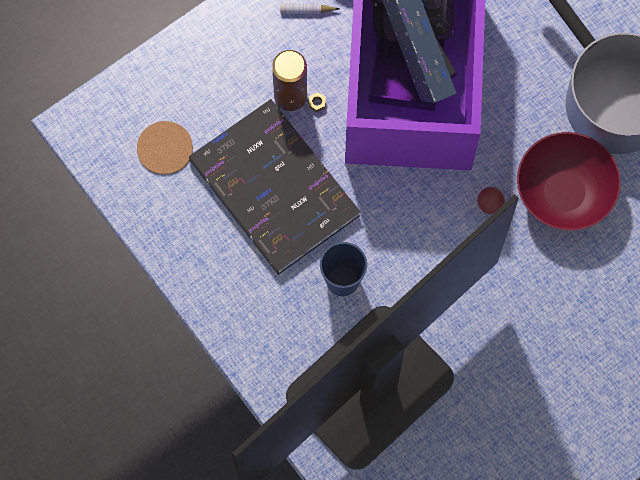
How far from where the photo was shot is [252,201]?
117.34 inches

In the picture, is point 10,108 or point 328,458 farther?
point 10,108

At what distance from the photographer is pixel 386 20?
2.986 metres

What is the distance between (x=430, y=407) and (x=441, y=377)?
48 millimetres

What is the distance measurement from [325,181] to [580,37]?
45.6 centimetres

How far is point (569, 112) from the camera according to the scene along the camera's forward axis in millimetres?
3019

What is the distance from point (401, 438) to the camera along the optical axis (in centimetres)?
289.7

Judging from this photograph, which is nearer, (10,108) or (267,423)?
(267,423)

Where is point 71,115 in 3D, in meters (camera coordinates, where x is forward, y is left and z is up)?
(3.044, 0.395, 0.198)

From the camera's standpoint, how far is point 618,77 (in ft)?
10.040

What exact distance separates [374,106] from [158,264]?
426 mm

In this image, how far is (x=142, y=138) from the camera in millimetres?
3029

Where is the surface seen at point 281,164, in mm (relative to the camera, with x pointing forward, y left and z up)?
(2998, 60, 118)

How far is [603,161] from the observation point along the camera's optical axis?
9.796 ft

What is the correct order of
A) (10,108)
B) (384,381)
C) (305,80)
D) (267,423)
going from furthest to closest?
(10,108)
(305,80)
(384,381)
(267,423)

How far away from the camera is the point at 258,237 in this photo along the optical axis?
2964mm

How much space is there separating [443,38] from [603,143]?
0.299 metres
